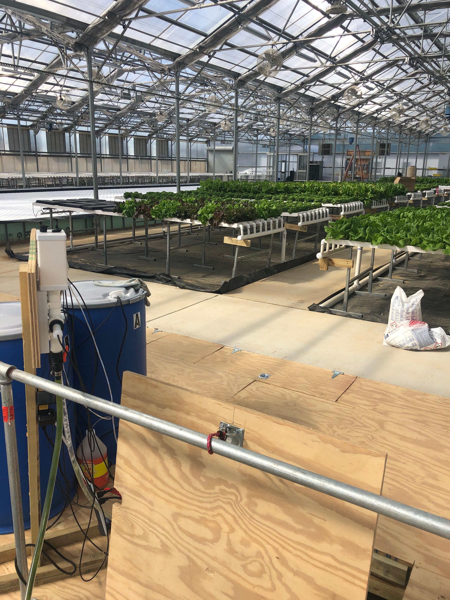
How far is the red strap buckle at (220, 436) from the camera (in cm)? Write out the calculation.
Opposite edges: (225, 431), (207, 451)
True span ≈ 9.8 cm
Span in the image = sqrt((225 - 207)^2 + (451 - 431)^2) = 27 px
Focal length ≈ 460 px
Depth = focal length * true span / span in the image = 460 * 9.8 / 27 = 167.0 cm
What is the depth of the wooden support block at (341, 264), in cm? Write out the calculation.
Opposite edges: (328, 261), (353, 264)
True span ≈ 30.5 cm
Span in the image = sqrt((353 - 328)^2 + (264 - 261)^2) = 25 px
Depth = focal length * true span / span in the image = 460 * 30.5 / 25 = 561.2 cm
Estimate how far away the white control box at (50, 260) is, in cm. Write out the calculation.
Opposite edges: (51, 231), (53, 290)
True span ≈ 23.7 cm
Span in the image = sqrt((53 - 51)^2 + (290 - 231)^2) = 59 px
Depth = focal length * true span / span in the image = 460 * 23.7 / 59 = 184.8 cm
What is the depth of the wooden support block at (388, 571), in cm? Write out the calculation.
Opposite edges: (371, 562), (408, 577)
True span ≈ 17.6 cm
Span in the image = sqrt((408 - 371)^2 + (577 - 562)^2) = 40 px
Depth = focal length * true span / span in the image = 460 * 17.6 / 40 = 202.4 cm
